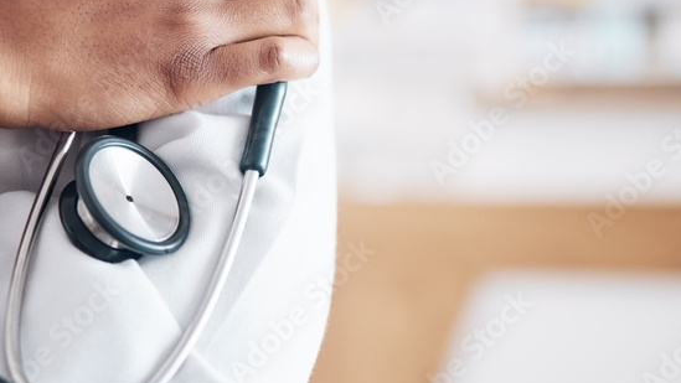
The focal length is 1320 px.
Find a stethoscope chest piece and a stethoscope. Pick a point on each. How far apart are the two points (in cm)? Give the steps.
Stethoscope chest piece: at (124, 202), depth: about 64.3 cm
Stethoscope: at (123, 165), depth: about 65.1 cm
Difference across the image: about 1.8 cm
Depth difference = 65.1 - 64.3 = 0.8 cm
Straight-line distance = sqrt(difference across the image^2 + depth difference^2) = sqrt(1.8^2 + 0.8^2) = 2.0 cm
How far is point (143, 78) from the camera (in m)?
0.657
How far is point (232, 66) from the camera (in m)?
0.662
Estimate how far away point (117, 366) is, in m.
0.611
